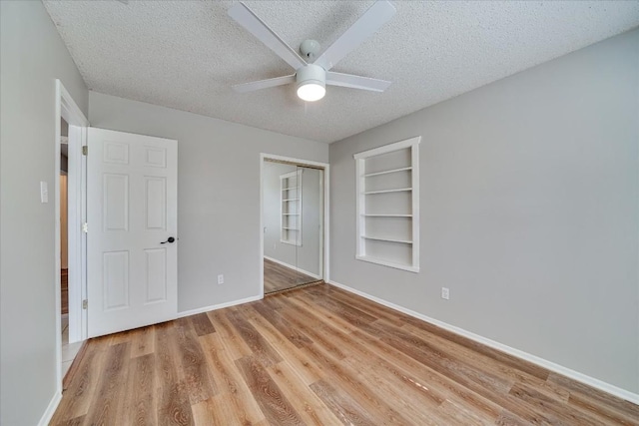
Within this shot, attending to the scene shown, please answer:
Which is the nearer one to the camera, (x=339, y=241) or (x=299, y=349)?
(x=299, y=349)

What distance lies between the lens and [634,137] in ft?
5.25

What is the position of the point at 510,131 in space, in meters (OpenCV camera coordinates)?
(1.72, -0.73, 2.16)

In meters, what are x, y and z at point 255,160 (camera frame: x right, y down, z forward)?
(-0.92, -0.75, 3.43)

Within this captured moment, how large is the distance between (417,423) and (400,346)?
0.82m

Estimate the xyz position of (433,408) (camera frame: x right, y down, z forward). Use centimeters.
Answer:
(73, 125, 154)

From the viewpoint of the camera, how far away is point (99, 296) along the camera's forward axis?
92.2 inches

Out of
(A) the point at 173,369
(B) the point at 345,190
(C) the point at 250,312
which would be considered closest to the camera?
(A) the point at 173,369

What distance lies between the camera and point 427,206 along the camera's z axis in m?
2.79

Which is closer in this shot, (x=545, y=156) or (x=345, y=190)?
(x=545, y=156)

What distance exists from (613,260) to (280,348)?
2.63 m

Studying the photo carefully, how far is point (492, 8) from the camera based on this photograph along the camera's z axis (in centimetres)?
144

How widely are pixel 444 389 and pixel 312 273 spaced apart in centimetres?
299

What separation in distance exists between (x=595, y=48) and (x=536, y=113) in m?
0.48

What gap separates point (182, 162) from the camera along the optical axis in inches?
114

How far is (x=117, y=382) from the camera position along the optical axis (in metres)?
1.75

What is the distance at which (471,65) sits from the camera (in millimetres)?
1990

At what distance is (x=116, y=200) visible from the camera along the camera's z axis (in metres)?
2.42

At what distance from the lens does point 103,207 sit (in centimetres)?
236

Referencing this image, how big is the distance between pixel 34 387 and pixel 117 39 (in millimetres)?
2210

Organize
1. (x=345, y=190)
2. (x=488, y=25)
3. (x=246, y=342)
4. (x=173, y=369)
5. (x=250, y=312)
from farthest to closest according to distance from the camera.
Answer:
(x=345, y=190) > (x=250, y=312) > (x=246, y=342) > (x=173, y=369) > (x=488, y=25)

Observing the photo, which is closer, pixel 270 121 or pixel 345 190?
pixel 270 121

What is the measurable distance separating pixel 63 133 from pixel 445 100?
4.51m
